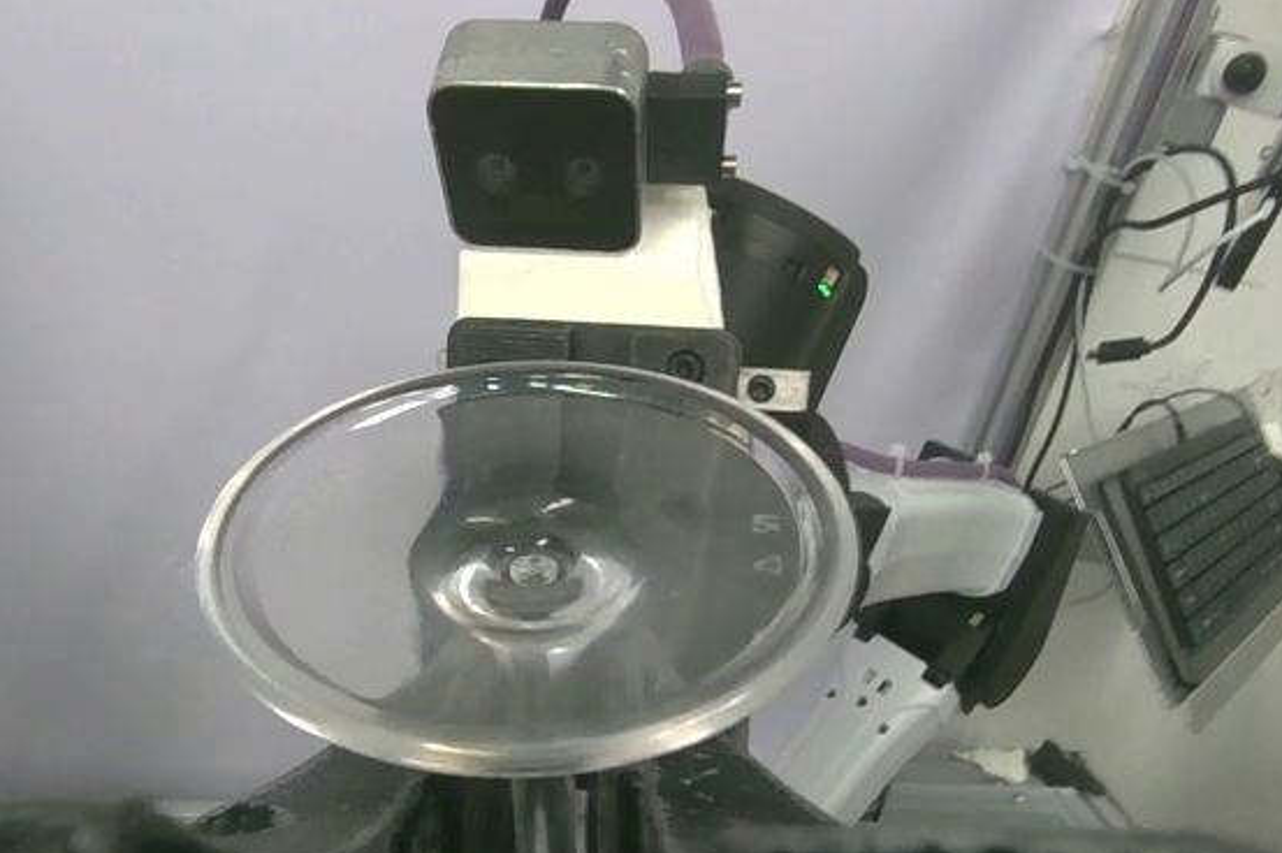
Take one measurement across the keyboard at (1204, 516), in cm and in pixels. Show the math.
Real span: about 14.2 cm
Edges: (1174, 448), (1253, 625)
Apparent span = sqrt((1253 - 1174)^2 + (625 - 448)^2) = 194 px
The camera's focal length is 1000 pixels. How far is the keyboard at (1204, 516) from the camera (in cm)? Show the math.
Distance = focal length * real span / apparent span = 1000 * 14.2 / 194 = 73.2 cm
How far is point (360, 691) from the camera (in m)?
0.088
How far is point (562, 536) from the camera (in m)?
0.109
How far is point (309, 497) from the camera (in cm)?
11.1
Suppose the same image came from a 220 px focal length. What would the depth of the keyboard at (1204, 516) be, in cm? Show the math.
Distance = focal length * real span / apparent span = 220 * 14.2 / 194 = 16.1 cm
